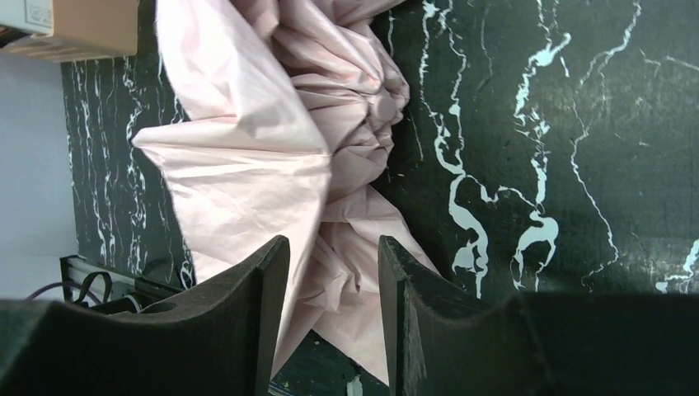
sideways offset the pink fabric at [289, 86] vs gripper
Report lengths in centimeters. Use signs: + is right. -2.0
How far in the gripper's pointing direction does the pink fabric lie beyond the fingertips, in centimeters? 6.8
